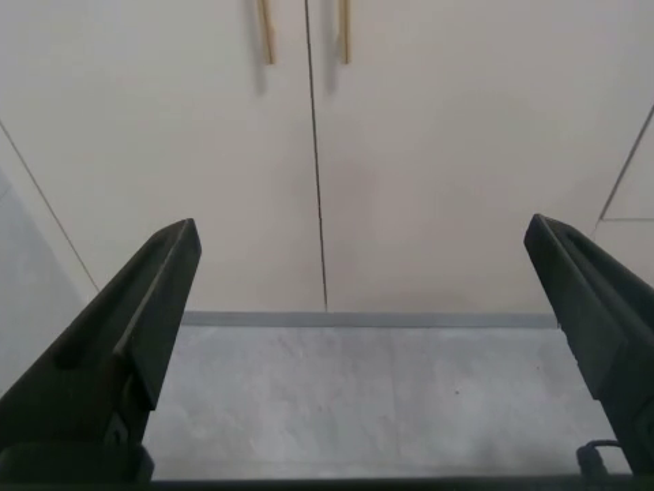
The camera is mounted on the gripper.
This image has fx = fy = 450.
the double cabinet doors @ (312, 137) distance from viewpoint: 56.4 centimetres
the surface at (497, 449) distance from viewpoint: 70.1 centimetres
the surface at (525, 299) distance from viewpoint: 75.8 centimetres
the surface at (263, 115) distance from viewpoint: 54.6 centimetres
